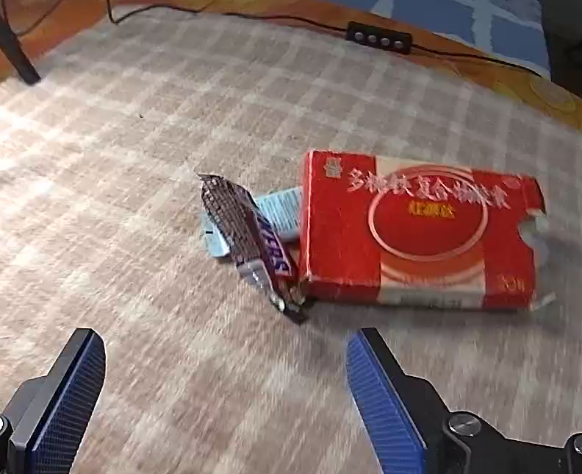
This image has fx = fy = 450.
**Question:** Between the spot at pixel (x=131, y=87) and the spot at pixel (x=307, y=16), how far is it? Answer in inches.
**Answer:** 8.8 in

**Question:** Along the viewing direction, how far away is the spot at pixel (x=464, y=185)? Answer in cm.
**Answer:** 23.8 cm

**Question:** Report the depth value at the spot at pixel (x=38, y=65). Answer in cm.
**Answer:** 35.5 cm

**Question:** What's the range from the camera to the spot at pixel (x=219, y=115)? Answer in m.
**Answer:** 0.313 m

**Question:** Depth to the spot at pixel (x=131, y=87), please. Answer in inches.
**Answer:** 13.0 in

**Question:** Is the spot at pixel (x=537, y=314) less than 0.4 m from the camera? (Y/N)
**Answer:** Y

